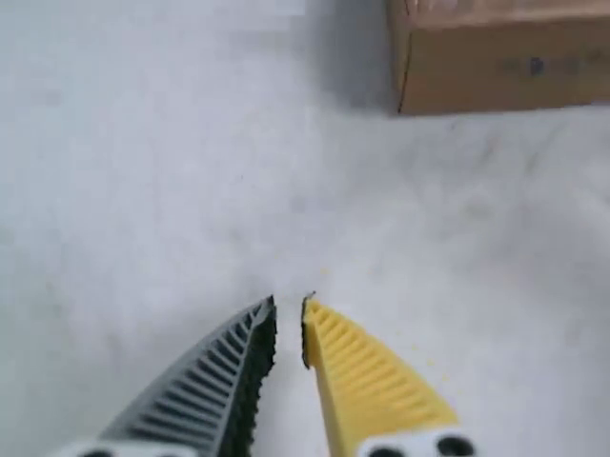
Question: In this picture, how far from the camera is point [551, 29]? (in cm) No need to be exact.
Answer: 15 cm

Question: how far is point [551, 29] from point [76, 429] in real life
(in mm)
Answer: 221 mm

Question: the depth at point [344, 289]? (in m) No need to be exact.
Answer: 0.16 m

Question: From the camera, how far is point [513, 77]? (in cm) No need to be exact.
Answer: 17 cm

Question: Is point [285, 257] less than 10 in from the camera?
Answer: yes

